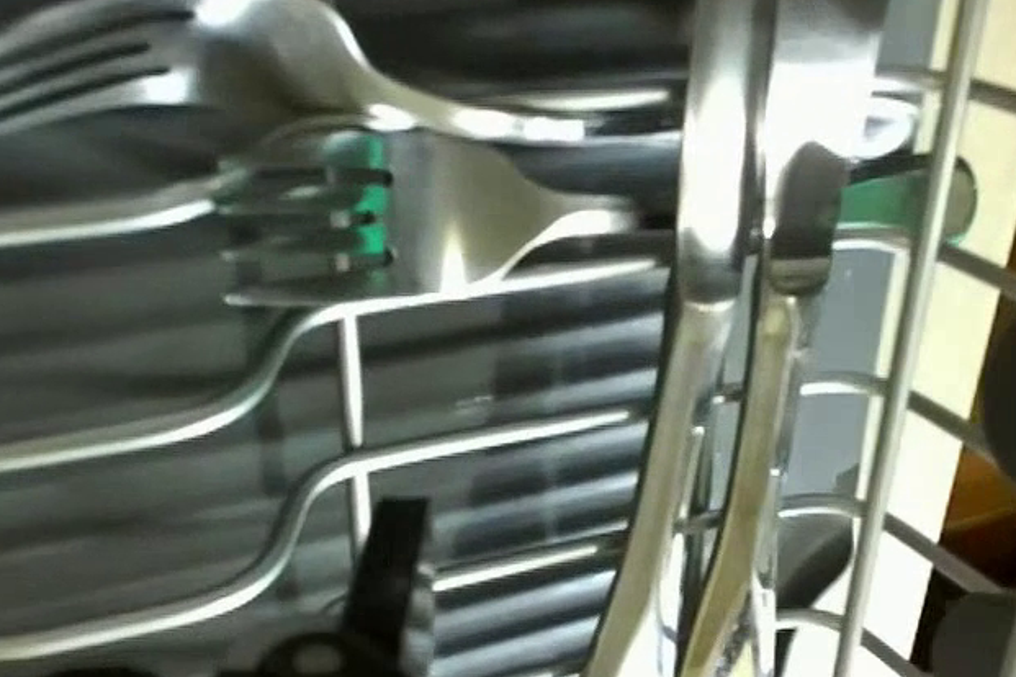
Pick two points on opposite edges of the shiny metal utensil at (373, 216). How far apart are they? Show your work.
Real span ~ 5.7 cm
Edge pixels: (242, 230), (582, 194)
Apparent span = sqrt((582 - 242)**2 + (230 - 194)**2) = 342 px
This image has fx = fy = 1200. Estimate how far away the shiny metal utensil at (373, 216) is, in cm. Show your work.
Distance from the camera = focal length * real span / apparent span = 1200 * 5.7 / 342 = 20.0 cm
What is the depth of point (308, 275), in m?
0.20
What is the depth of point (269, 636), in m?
0.24
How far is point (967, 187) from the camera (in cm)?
28.3
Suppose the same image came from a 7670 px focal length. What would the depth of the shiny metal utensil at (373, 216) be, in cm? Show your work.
Distance from the camera = focal length * real span / apparent span = 7670 * 5.7 / 342 = 127.8 cm
